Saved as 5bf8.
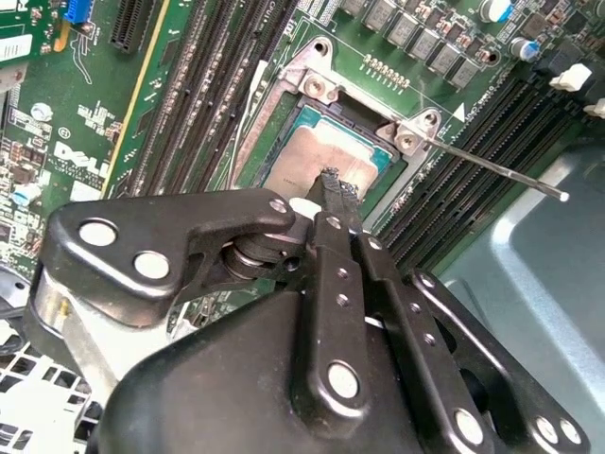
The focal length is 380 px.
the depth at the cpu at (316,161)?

Approx. 16.5 cm.

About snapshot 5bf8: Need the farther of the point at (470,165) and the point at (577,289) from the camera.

The point at (470,165).

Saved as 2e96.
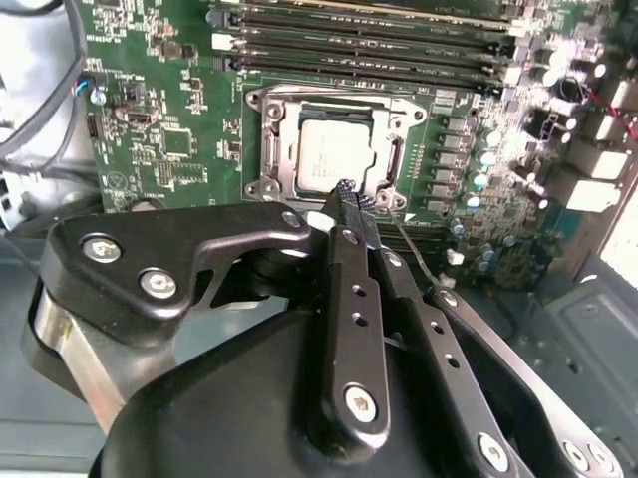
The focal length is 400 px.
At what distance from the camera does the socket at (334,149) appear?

Approx. 22.9 cm.

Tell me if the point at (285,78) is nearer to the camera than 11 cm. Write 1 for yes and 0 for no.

0

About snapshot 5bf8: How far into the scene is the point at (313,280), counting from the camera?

Approx. 8.4 cm.

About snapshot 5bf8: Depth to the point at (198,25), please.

Approx. 14.2 cm.

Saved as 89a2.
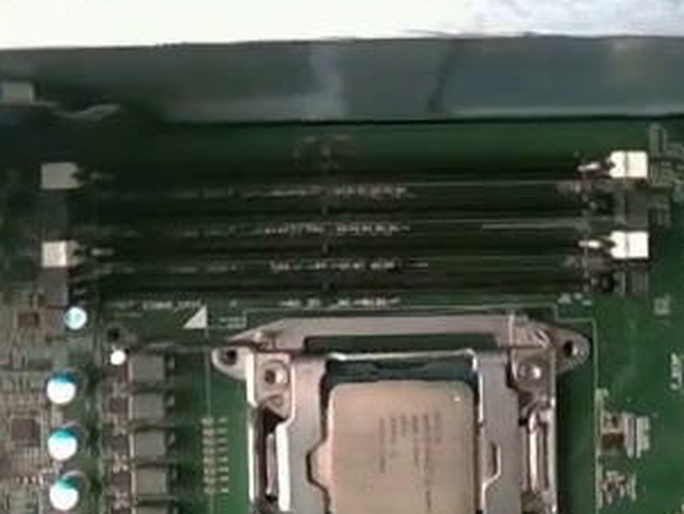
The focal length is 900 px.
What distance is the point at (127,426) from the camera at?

Approx. 25.1 cm.

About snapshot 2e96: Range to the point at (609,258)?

Approx. 22.6 cm.

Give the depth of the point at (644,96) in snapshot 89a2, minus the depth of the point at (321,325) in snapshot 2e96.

13.5 cm.

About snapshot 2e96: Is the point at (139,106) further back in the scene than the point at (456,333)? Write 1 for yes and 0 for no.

1

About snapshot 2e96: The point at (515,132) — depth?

Approx. 23.3 cm.

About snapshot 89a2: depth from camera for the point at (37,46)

Approx. 9.9 cm.

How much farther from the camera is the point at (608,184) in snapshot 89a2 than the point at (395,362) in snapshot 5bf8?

15.5 cm.

